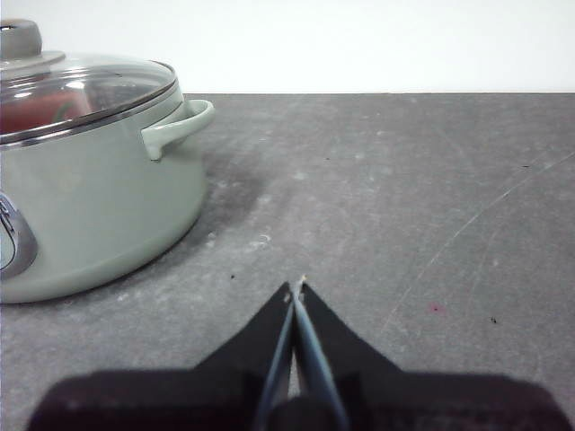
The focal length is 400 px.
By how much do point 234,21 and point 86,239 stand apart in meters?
0.585

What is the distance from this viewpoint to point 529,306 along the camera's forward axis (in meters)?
0.284

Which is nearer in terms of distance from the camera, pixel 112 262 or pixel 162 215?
pixel 112 262

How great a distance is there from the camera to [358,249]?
35.3 centimetres

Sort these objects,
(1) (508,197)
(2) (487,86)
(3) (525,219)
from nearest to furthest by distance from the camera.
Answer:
(3) (525,219) → (1) (508,197) → (2) (487,86)

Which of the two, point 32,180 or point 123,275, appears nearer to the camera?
point 32,180

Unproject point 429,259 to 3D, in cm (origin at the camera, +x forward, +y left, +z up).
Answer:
(33.4, -11.1, -3.7)

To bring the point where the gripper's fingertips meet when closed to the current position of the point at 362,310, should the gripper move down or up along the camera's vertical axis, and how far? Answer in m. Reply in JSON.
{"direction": "down", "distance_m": 0.043}

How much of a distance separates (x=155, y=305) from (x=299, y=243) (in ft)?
0.430

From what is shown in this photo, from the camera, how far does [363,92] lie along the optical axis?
756mm

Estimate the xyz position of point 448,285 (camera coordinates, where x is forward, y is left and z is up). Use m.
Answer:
(0.307, -0.116, -0.054)

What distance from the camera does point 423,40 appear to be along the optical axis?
27.07 inches

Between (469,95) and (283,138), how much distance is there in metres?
0.338

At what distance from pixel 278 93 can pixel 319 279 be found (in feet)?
1.816

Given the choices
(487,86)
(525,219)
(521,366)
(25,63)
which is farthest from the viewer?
(487,86)

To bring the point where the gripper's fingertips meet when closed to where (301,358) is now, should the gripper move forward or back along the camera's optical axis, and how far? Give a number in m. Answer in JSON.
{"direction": "back", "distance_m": 0.024}

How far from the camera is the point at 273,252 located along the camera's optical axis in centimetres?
35.9

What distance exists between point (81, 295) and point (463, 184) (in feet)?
1.246

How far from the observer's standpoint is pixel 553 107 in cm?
60.7

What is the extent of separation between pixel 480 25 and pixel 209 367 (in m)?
0.737

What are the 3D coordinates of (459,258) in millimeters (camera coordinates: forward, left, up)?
(332, -135, -36)

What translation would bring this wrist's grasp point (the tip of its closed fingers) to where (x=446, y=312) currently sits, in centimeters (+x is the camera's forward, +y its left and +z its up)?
(15.1, -10.7, -4.3)

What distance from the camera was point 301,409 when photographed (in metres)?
0.088

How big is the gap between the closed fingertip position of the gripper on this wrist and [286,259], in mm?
216

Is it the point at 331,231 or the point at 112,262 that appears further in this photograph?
the point at 331,231

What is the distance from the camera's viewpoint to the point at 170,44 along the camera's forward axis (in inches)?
31.10

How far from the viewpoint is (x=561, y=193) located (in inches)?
15.87
